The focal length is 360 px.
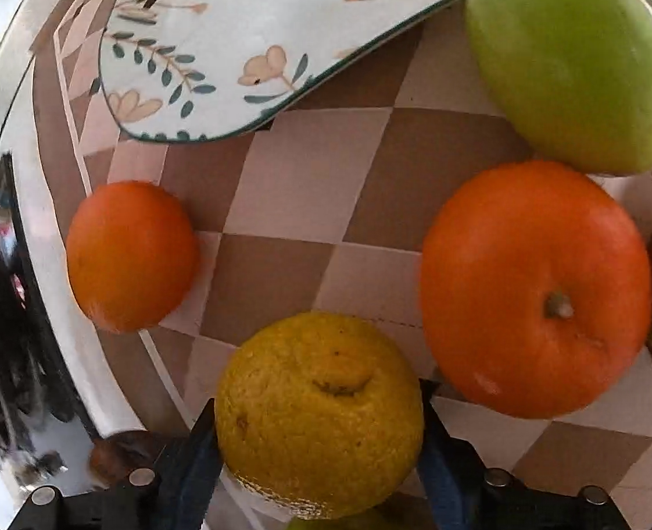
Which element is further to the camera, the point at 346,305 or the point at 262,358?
the point at 346,305

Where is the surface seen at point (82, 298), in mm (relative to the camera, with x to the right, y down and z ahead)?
(-95, 10, 117)

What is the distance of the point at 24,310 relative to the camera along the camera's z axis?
0.258 meters

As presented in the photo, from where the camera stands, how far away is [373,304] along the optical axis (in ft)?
0.396

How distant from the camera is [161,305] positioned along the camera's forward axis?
0.412ft

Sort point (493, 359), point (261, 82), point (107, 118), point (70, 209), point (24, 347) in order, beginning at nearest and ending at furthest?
point (493, 359)
point (261, 82)
point (107, 118)
point (70, 209)
point (24, 347)

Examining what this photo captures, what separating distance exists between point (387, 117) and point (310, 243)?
0.170ft

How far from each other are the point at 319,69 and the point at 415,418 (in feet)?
0.324

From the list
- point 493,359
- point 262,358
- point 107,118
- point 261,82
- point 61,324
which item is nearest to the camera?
point 493,359

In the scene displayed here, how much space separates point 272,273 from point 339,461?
0.260 feet

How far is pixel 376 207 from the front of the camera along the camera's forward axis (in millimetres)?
117

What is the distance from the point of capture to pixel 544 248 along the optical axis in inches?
2.25

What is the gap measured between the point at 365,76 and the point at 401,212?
0.050 m

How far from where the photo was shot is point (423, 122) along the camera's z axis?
0.107 meters

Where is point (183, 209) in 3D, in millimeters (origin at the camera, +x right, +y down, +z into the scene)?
(-59, -24, 141)

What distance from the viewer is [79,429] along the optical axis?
0.239 meters

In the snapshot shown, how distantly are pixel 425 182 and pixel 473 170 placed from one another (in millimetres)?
16

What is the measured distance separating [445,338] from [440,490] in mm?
40

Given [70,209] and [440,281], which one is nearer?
[440,281]

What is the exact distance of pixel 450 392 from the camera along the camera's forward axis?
0.112 m

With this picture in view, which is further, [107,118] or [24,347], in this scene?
[24,347]

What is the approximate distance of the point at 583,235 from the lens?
55mm

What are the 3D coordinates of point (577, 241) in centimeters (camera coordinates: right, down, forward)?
(4.7, -0.6, 5.5)
